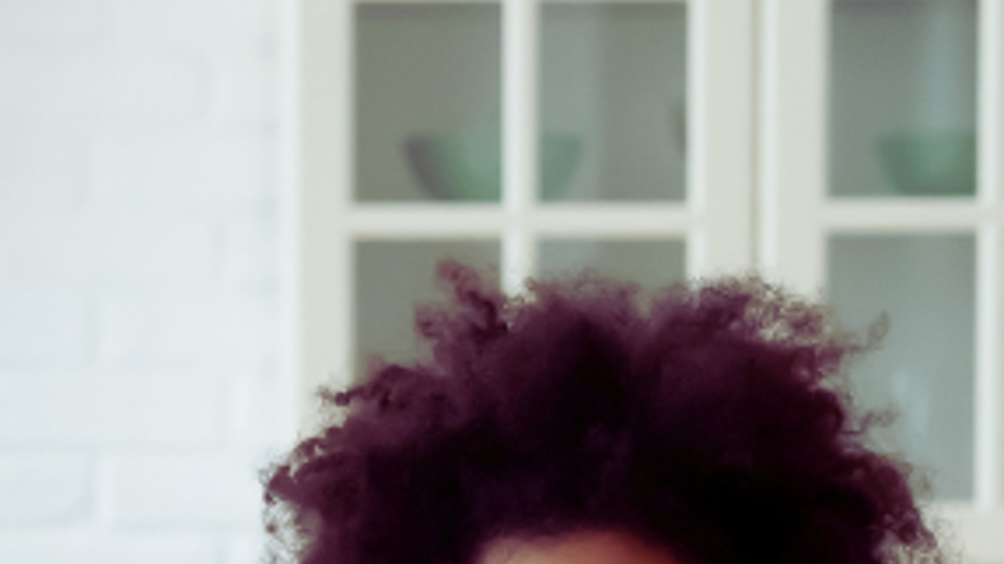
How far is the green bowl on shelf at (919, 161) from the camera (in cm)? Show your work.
Edge pixels: (877, 156), (975, 156)
Physical size ≈ 11.6 cm
Apparent size = 975 - 877 = 98 px
Focal length ≈ 2570 px
Distance from the camera = focal length · physical size / apparent size = 2570 · 11.6 / 98 = 304.2 cm
